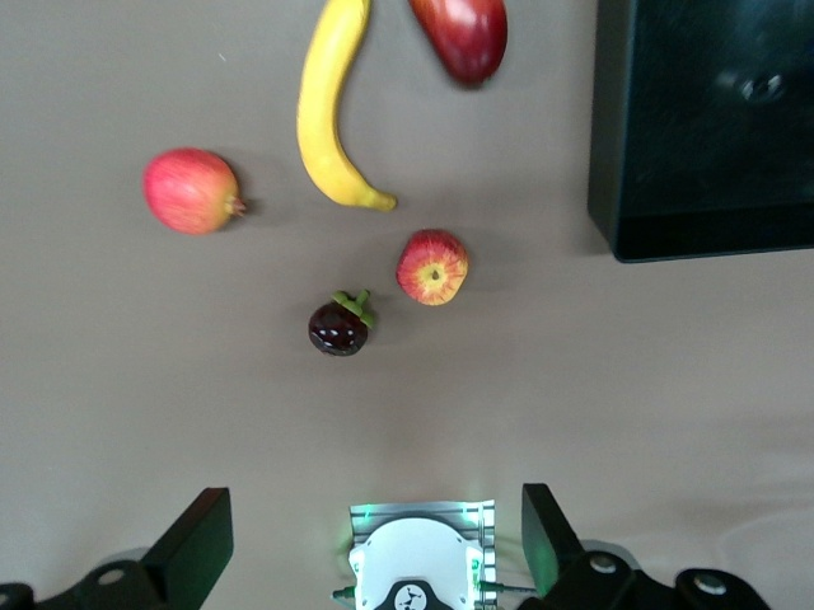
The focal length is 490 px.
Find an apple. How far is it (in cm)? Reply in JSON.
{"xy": [434, 263], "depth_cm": 44.9}
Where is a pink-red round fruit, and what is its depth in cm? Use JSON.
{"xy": [191, 184], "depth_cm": 41.6}
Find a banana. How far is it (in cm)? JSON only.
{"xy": [344, 19], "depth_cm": 39.1}
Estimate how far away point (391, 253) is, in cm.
50.8
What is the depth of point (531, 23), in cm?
41.8
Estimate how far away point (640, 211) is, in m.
0.486
